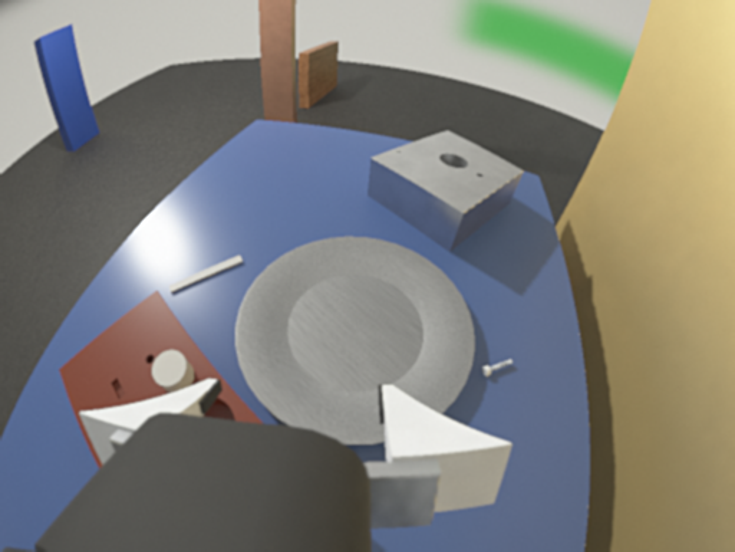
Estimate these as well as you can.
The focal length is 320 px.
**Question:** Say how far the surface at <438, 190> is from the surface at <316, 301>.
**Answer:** 20.6 cm

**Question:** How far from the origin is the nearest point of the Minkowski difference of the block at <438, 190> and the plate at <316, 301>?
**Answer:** 4.9 cm

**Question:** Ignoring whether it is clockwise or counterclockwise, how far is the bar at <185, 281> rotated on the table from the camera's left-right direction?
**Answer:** 34°

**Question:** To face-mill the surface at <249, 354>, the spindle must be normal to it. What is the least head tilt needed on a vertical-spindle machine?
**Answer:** 11°

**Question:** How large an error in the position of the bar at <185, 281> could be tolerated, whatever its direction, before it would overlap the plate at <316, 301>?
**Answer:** 4.4 cm

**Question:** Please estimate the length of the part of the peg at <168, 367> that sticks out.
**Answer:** 1.6 cm

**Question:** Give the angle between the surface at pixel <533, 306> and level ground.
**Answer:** 0°

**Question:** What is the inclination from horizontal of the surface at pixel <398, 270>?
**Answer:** 14°

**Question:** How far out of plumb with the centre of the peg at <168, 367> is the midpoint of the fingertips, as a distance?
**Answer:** 11.1 cm

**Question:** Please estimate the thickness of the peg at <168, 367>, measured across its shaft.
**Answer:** 2.8 cm

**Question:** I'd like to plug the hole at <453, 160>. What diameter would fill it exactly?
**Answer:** 4.6 cm

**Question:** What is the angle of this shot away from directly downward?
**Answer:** 41°

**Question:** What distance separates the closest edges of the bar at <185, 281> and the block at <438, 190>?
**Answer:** 21.5 cm

